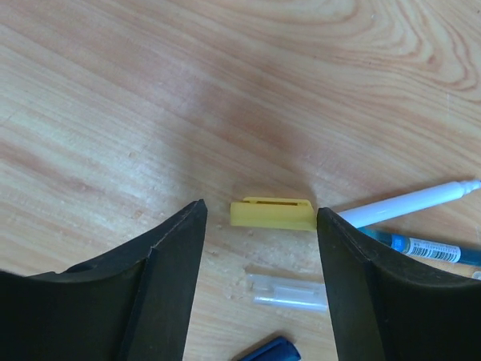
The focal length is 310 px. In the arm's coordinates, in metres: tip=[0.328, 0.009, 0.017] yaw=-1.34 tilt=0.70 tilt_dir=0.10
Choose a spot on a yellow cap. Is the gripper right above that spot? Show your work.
Yellow cap: at (271, 214)
Going straight down, the gripper lands at: (259, 210)
Offset right in the picture: about 0.006 m
Offset up in the picture: about -0.001 m
Picture right, in the arm's axes = (cos(yaw), sin(yaw)) = (cos(-1.34), sin(-1.34)) = (0.229, -0.973)
Picture up, in the arm's axes = (-sin(yaw), cos(yaw)) = (0.973, 0.229)
Move = offset right * picture right + offset up * picture up = 0.006 * (0.229, -0.973) + (-0.001) * (0.973, 0.229) = (0.000, -0.006) m
Target = tip + move = (0.328, 0.009) + (0.000, -0.006) = (0.328, 0.003) m
Distance to move = sqrt(0.000^2 + (-0.006)^2) = 0.006 m
Lined up (within 0.02 m)? 0.006 < 0.02, so yes
